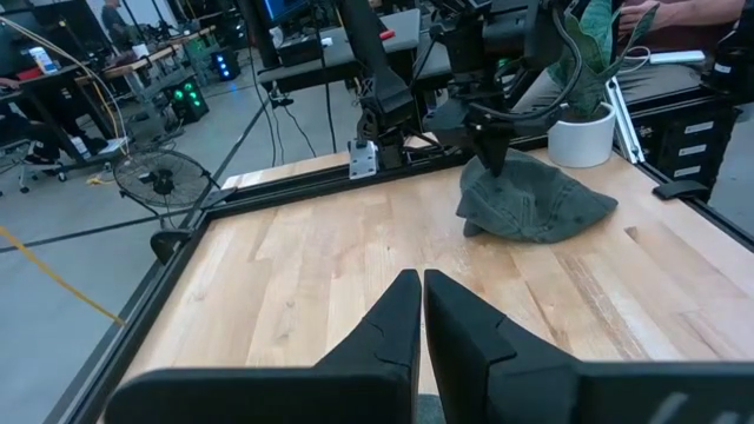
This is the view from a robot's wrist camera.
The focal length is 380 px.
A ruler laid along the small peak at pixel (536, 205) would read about 0.202 meters.
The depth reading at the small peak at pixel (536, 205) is 0.502 meters.
